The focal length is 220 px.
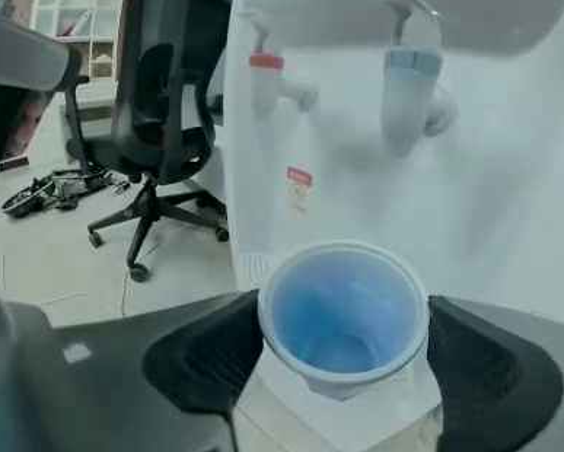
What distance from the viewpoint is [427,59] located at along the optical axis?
0.189 feet

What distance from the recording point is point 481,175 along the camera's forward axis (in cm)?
8.7

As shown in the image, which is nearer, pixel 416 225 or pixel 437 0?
pixel 437 0

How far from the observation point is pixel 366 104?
0.428ft

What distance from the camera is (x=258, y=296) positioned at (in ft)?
0.30

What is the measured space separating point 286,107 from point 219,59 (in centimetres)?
88.7

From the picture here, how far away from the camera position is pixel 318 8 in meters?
0.12

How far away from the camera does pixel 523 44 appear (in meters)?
0.04

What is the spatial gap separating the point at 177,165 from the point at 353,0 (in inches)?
31.45

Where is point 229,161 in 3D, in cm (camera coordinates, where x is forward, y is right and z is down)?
(24.3, -6.0, -7.0)

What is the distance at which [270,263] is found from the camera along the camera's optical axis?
0.29m

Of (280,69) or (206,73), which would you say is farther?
(206,73)

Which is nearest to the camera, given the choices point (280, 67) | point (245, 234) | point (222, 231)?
point (280, 67)

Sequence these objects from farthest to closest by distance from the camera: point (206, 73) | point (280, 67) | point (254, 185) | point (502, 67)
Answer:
point (206, 73), point (254, 185), point (280, 67), point (502, 67)

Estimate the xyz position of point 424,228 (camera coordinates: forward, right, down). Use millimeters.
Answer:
(128, 95, 4)

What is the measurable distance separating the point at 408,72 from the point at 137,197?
1.10 m

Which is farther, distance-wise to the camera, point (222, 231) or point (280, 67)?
point (222, 231)

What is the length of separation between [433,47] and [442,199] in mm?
90

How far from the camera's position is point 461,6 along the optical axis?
0.05m

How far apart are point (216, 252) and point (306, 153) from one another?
0.96m

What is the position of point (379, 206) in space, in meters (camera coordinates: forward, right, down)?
(0.151, 0.071, -0.014)

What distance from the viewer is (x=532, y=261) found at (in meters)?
0.07

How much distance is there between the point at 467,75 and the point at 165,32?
2.748ft
